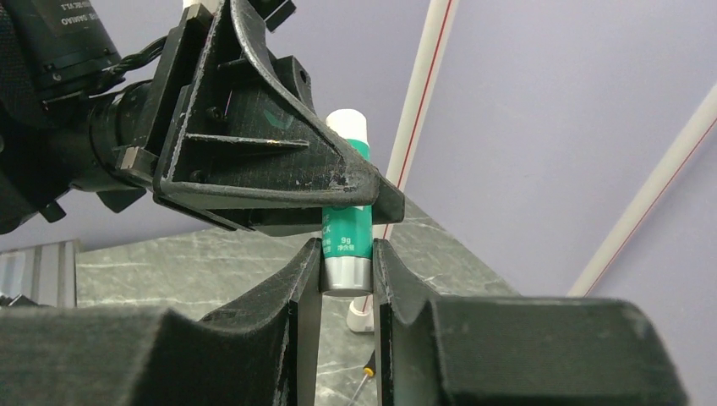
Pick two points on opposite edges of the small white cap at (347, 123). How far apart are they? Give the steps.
Physical size ≈ 1.7 cm
Edges: (326, 119), (366, 128)
Size in the image = √((366 - 326)² + (128 - 119)²) = 41 px
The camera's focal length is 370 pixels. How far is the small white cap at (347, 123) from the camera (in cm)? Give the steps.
Distance = focal length · physical size / size in the image = 370 · 1.7 / 41 = 15.3 cm
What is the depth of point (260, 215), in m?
0.173
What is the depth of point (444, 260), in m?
0.774
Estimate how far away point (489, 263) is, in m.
0.791
